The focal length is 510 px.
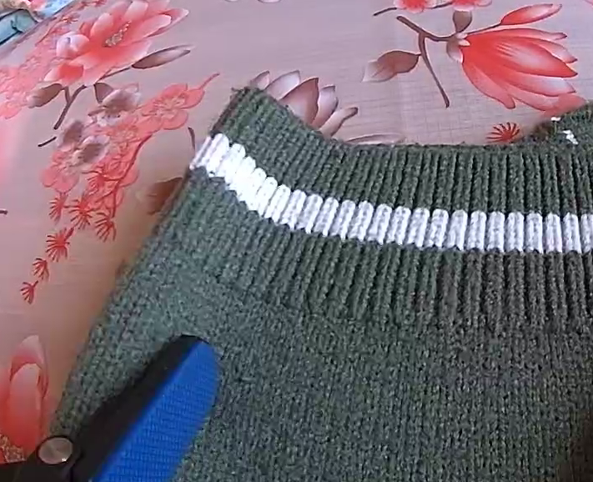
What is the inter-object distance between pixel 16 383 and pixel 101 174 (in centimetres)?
9.0

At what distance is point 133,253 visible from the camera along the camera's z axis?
17.6cm

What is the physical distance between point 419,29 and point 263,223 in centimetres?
12.1

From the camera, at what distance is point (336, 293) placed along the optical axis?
13.1 centimetres

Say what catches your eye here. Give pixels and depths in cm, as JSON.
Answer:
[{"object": "floral bed", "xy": [519, 1], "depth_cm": 20.0}, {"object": "green sweater", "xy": [435, 444], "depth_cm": 10.6}]

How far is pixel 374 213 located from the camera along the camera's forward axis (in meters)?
0.14

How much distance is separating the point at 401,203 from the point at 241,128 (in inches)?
2.04

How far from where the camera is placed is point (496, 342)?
0.373 feet

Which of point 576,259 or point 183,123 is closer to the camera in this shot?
point 576,259

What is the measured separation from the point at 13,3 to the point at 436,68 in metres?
0.61

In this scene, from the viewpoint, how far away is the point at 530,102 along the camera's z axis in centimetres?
16.9

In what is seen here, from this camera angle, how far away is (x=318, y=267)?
13.6cm

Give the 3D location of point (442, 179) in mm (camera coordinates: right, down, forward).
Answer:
(41, -17, 140)

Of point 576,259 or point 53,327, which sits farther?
point 53,327

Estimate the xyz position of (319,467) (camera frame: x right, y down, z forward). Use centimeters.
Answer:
(0.3, 5.2, 11.0)

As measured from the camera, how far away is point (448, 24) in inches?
7.91

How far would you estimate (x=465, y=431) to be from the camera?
0.10m

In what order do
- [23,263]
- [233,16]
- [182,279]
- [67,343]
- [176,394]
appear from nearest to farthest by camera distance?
[176,394]
[182,279]
[67,343]
[23,263]
[233,16]
